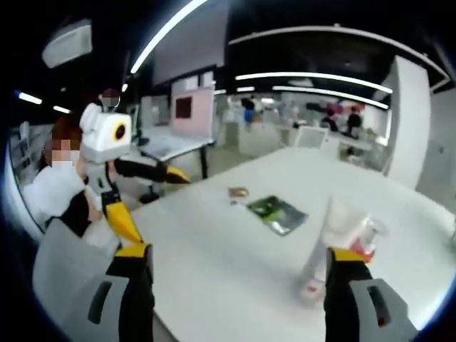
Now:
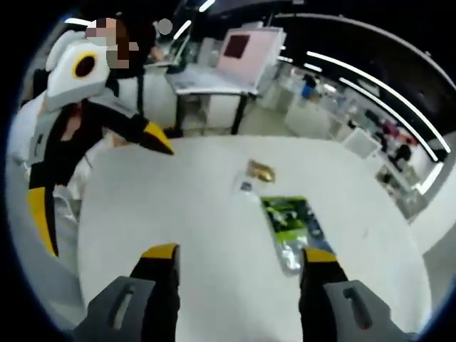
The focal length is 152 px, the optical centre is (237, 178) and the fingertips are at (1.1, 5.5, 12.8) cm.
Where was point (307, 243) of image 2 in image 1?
[286, 216]
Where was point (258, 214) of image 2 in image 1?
[248, 214]
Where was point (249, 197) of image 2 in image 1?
[237, 207]
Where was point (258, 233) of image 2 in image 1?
[253, 222]
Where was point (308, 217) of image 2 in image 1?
[280, 203]
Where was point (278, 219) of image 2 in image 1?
[261, 211]
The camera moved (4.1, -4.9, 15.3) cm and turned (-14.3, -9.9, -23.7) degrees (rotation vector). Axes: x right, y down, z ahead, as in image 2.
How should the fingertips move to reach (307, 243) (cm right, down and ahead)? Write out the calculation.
In image 1: (286, 216)
Lens distortion: too large to triangulate
Estimated depth ~ 23.7 cm
Right of the camera ~ 12.6 cm
Down from the camera ~ 11.7 cm
From the fingertips = (right, down, depth) - fingertips = (12.6, 11.7, 23.7) - (1.1, 5.5, 12.8) = (11.5, 6.2, 10.9) cm
If I closed now, would that point be between the fingertips? no
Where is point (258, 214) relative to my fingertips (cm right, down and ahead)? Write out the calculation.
In image 1: (248, 214)
Lens distortion: small
Without the rotation = (248, 214) rotated by (14.3, 9.9, 23.7) degrees = (266, 183)
Shift in y = 183 - 214 = -31 px
Pixels from centre = 183 - 178 = 5 px
Depth = (focal length * move down - pixels from centre * move ahead) / shift = (152 * (-4.9) - 5 * 15.3) / (-31) = (-744.8 - 76.5) / (-31) = -821.3 / (-31) = 26.5 cm
Right of the camera ~ 3.8 cm
Down from the camera ~ 6.5 cm
From the fingertips = (right, down, depth) - fingertips = (3.8, 6.5, 26.5) - (1.1, 5.5, 12.8) = (2.7, 1.0, 13.7) cm
If I closed now, would that point be between the fingertips? no
